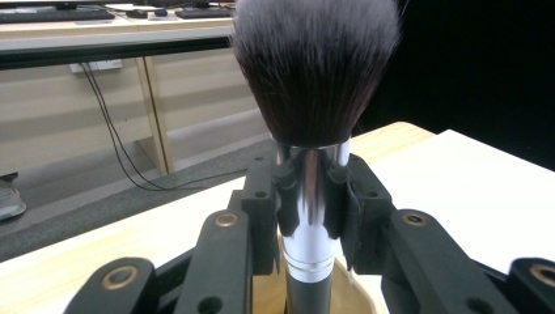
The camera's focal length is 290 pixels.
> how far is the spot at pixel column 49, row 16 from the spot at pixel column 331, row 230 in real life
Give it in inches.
57.7 in
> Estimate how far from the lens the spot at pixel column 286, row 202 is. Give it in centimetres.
8.6 cm
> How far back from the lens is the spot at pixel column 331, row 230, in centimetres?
9.1 cm
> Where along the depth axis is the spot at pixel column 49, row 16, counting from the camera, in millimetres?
1094 mm
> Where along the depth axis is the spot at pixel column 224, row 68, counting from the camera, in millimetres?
1436 mm
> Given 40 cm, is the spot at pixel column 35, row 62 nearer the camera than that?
nope
